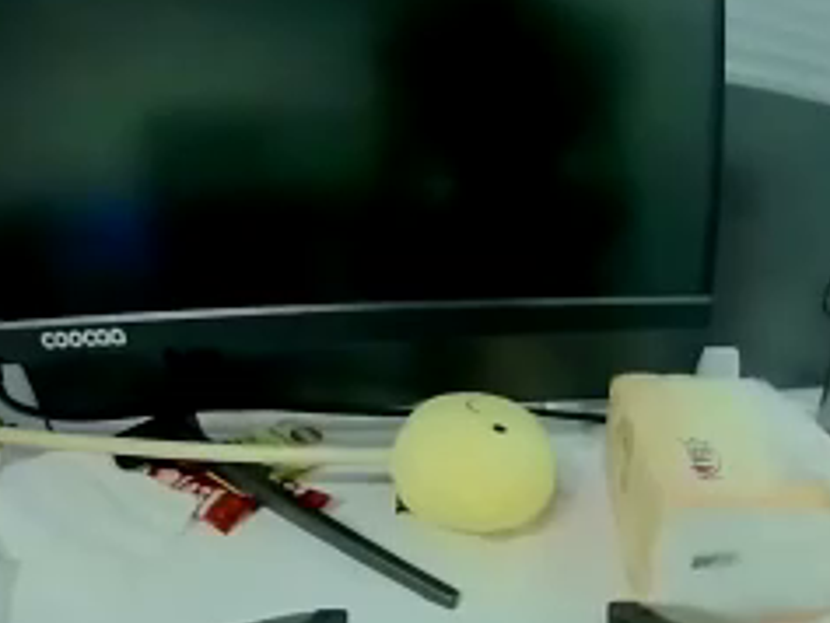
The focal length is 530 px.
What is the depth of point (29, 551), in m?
0.212
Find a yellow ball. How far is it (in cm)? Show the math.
Pixel: (467, 463)
Edges: (390, 463), (551, 463)
Size in pixels = 551 − 390 = 161 px
True size ≈ 7.9 cm
Depth = focal length × true size / size in pixels = 530 × 7.9 / 161 = 26.0 cm
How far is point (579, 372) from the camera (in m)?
0.380
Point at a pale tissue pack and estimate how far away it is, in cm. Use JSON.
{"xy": [740, 512], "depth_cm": 18.9}
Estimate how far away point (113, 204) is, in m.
0.194
